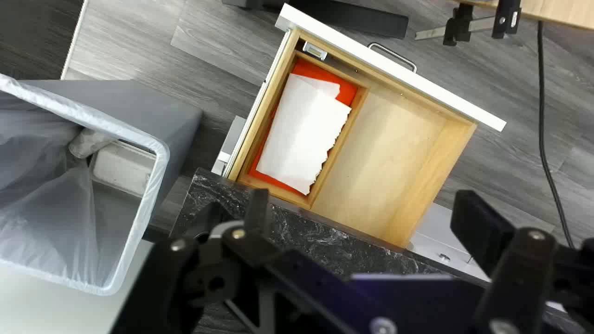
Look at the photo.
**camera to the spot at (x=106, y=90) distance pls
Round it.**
Approximately 94 cm.

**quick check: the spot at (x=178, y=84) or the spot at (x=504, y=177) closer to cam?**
The spot at (x=178, y=84).

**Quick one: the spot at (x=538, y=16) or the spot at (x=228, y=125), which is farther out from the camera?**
The spot at (x=228, y=125).

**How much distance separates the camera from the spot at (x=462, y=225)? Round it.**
Approximately 15 cm.

